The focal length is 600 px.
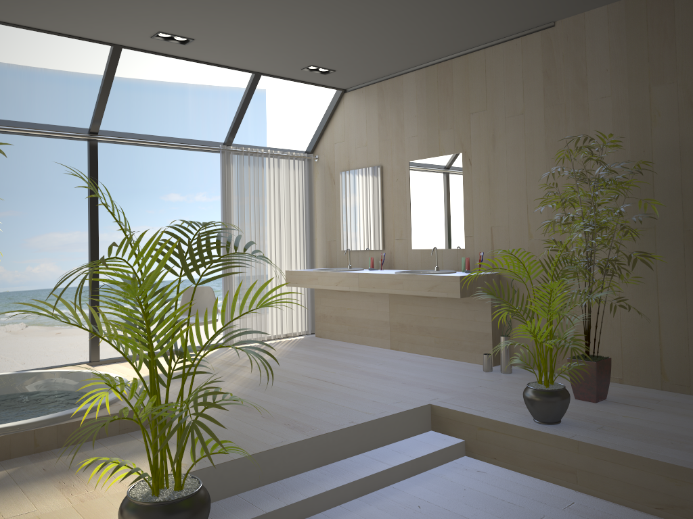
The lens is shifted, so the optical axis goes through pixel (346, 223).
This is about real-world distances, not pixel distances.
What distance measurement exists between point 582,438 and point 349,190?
3900 mm

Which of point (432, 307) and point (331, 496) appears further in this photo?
point (432, 307)

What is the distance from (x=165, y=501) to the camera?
6.29 feet

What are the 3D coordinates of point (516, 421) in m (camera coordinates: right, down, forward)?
(0.98, 1.14, 3.46)

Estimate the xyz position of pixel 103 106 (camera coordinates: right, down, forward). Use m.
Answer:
(-2.16, -1.05, 5.34)

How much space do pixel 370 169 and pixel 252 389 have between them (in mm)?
2765

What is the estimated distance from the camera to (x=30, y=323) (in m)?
14.3

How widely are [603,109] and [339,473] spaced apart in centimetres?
315

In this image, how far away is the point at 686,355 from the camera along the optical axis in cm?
396

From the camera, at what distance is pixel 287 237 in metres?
6.72

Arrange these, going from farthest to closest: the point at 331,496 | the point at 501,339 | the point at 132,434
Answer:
the point at 501,339 → the point at 132,434 → the point at 331,496

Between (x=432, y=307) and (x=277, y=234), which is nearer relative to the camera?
(x=432, y=307)

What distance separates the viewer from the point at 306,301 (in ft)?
22.5

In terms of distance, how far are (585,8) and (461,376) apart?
2.93 meters

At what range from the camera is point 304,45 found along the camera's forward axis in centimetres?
512

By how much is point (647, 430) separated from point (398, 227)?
316 cm

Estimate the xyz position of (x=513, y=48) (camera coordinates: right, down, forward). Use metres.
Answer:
(1.39, -1.46, 4.98)

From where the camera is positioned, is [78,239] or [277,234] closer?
[277,234]

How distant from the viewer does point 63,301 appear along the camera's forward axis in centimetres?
184

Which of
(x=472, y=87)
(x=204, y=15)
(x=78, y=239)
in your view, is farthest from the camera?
(x=78, y=239)

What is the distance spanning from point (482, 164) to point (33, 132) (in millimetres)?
3831

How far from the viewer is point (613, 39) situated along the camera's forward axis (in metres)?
4.34

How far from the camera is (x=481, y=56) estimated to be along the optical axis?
5.23 m
